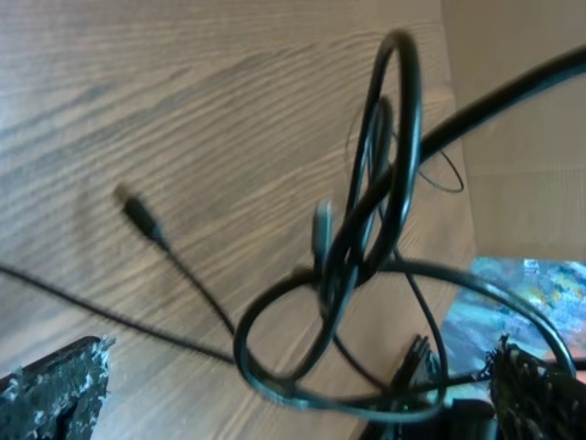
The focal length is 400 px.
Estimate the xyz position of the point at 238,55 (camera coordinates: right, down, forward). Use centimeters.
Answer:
(-5.0, -15.0, 36.3)

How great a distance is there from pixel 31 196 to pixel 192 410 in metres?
0.200

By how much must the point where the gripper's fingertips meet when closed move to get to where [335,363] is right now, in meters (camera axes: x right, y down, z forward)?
(0.049, 0.140, 0.383)

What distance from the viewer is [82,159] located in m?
0.257

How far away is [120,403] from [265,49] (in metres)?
0.330

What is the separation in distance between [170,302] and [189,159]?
113mm

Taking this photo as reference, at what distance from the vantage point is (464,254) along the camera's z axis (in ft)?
2.907

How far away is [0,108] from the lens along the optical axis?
224mm

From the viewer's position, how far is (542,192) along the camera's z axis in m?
0.828

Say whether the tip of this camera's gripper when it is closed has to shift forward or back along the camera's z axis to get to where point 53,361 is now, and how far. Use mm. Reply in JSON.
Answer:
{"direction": "back", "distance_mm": 17}

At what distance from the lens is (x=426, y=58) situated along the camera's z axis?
0.729m

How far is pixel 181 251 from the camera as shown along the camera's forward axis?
1.030ft

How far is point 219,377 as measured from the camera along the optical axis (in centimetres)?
34.1

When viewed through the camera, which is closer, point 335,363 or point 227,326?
point 227,326

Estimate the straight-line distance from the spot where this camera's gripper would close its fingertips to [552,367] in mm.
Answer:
53

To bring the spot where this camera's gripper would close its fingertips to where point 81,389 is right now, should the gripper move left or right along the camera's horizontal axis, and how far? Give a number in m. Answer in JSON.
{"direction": "left", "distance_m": 0.047}

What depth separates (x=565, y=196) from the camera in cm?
80.6

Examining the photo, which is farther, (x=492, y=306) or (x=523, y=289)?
(x=492, y=306)

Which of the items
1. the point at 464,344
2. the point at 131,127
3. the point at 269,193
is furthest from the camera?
the point at 464,344

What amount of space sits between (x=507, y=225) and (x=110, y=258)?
0.883 m

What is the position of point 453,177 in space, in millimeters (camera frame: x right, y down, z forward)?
(340, -89, 831)

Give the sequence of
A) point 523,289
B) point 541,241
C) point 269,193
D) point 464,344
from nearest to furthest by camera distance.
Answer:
point 269,193 → point 541,241 → point 523,289 → point 464,344

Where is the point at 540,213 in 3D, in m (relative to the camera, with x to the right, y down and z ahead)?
(0.542, -0.015, 0.849)

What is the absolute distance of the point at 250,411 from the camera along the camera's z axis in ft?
1.214

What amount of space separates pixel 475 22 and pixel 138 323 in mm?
826

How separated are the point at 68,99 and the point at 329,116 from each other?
0.293m
